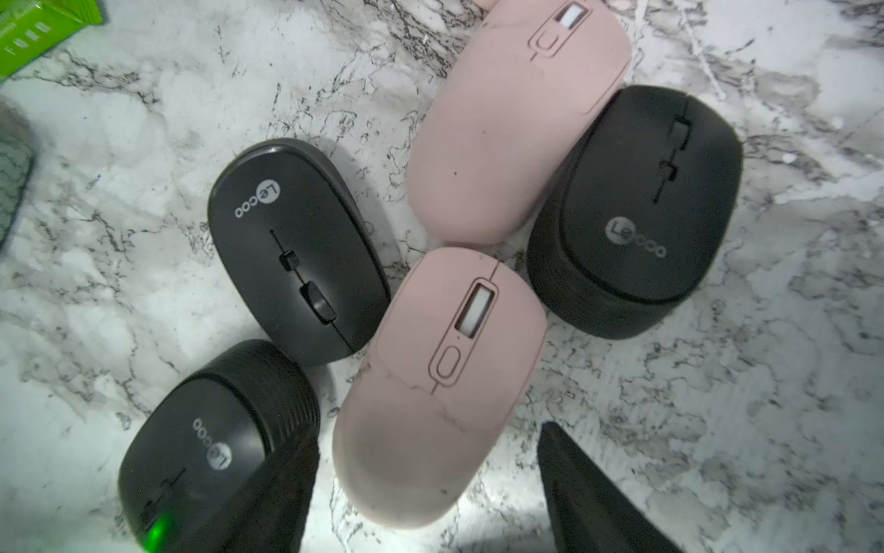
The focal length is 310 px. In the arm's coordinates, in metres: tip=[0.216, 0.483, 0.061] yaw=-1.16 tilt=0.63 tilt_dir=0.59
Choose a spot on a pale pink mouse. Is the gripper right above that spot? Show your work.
Pale pink mouse: at (440, 383)
Where the gripper would land: (435, 441)
Error right in the picture ≈ 0.002 m
Error up in the picture ≈ 0.017 m
Picture right, in the arm's axes = (cos(yaw), sin(yaw)) = (cos(-1.16), sin(-1.16)) = (0.399, -0.917)
Picture up, in the arm's axes = (-sin(yaw), cos(yaw)) = (0.917, 0.399)
Move = error right · picture right + error up · picture up = 0.002 · (0.399, -0.917) + 0.017 · (0.917, 0.399) = (0.016, 0.005) m
Target = tip + move = (0.216, 0.483) + (0.016, 0.005) = (0.232, 0.488) m
Distance to move = √(0.016² + 0.005²) = 0.017 m
Lined up (within 0.02 m)? 0.017 < 0.02, so yes
